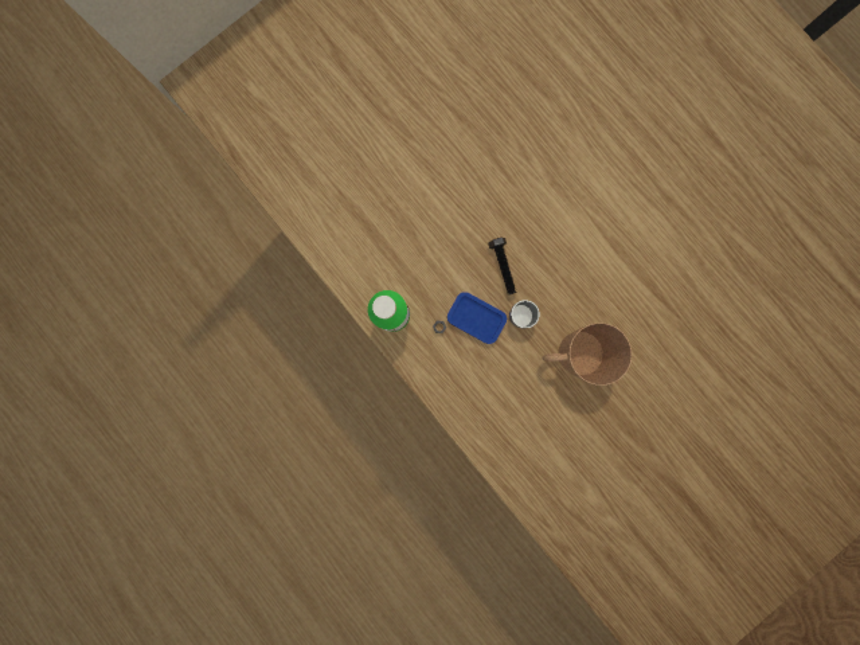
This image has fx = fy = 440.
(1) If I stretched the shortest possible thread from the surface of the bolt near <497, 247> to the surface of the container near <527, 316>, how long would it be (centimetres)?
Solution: 1.7 centimetres.
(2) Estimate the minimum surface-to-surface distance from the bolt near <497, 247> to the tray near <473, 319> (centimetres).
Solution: 2.7 centimetres.
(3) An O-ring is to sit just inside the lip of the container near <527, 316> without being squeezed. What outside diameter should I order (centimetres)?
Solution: 3.9 centimetres.
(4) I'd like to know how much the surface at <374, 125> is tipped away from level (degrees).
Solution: 0 degrees.
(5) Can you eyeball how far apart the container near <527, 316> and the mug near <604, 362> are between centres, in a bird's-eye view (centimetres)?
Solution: 11.1 centimetres.
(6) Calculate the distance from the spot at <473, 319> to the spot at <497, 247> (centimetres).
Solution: 11.8 centimetres.
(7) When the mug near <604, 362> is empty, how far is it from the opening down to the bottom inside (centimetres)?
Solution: 8.3 centimetres.
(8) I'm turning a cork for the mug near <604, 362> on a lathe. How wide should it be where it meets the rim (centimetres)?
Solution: 8.4 centimetres.
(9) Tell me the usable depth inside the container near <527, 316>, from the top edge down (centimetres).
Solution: 3.4 centimetres.
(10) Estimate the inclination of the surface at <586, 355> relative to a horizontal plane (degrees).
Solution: 0 degrees.
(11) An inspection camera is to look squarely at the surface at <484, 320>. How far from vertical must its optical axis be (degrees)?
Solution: 0 degrees.
